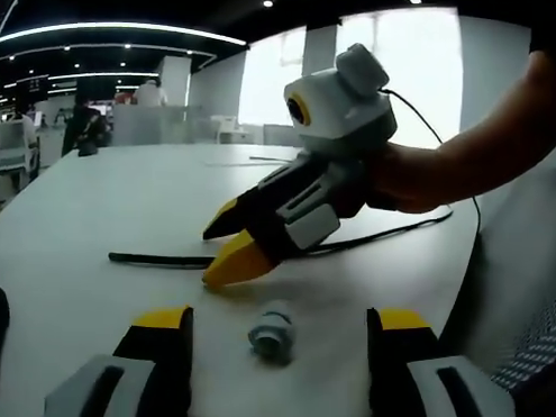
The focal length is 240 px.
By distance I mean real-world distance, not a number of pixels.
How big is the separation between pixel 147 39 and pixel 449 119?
622.1 cm

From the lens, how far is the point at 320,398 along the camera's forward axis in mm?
88

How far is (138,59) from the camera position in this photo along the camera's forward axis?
485.0 centimetres

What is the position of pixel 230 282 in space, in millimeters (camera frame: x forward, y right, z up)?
(161, -33, -53)

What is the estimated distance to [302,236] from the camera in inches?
6.14

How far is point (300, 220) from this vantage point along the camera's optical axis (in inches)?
6.08

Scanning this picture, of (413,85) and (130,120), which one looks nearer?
(130,120)

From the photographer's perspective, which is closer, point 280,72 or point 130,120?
point 130,120

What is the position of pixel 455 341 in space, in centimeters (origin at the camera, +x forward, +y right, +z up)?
(11.6, 12.8, -9.7)

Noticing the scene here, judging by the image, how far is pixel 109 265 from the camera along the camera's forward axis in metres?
0.159

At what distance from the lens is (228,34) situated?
409.8 centimetres

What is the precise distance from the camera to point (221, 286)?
0.164 meters

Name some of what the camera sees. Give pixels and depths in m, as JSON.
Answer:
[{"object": "gland", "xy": [273, 329], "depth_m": 0.106}]

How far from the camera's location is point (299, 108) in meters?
0.166

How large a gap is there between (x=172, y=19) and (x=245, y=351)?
17.850 ft

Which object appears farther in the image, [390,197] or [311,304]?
[390,197]

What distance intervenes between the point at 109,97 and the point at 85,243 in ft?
23.881

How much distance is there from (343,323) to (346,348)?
0.023 metres
